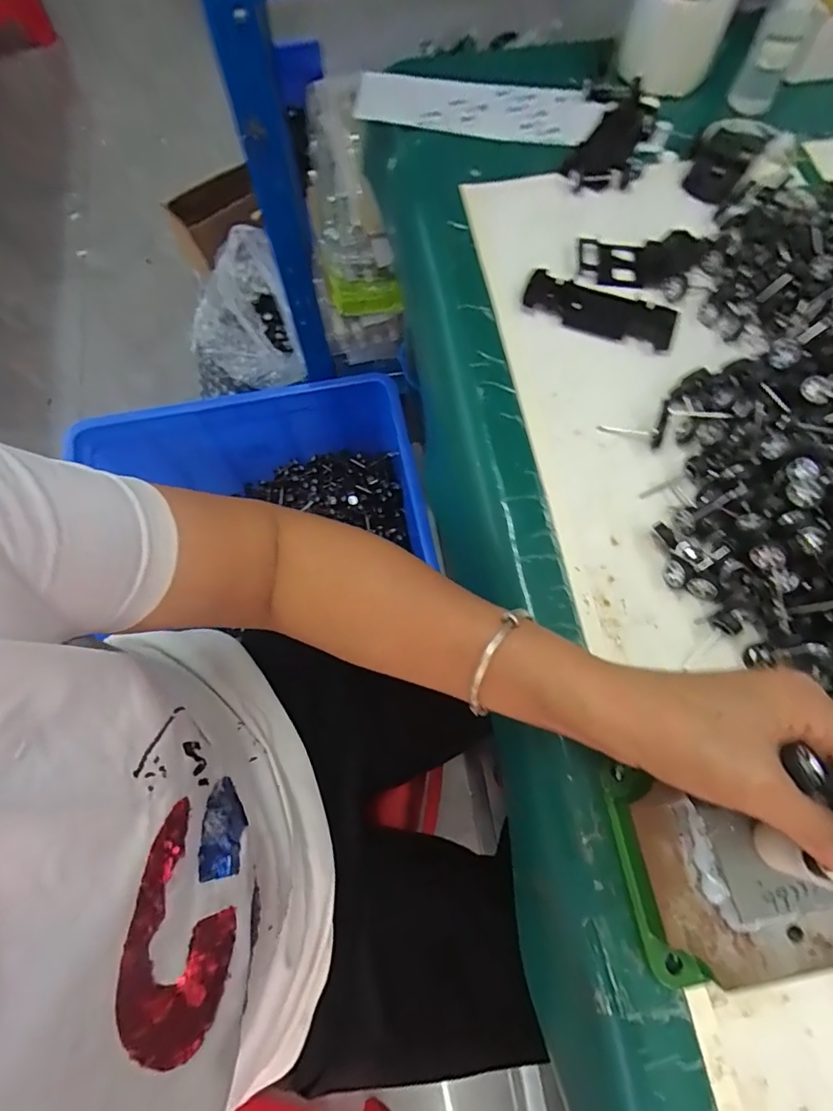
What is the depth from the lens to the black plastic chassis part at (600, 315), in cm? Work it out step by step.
Edges: (524, 289), (672, 334)
True span across the line of sight ≈ 12.6 cm
Span in pixels = sqrt((672 - 524)^2 + (334 - 289)^2) = 155 px
Focal length ≈ 520 px
Distance from the camera = focal length * true span / span in pixels = 520 * 12.6 / 155 = 42.3 cm
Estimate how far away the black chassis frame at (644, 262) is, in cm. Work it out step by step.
Edges: (577, 263), (707, 253)
True span across the line of sight ≈ 11.1 cm
Span in pixels = sqrt((707 - 577)^2 + (263 - 253)^2) = 130 px
Distance from the camera = focal length * true span / span in pixels = 520 * 11.1 / 130 = 44.4 cm
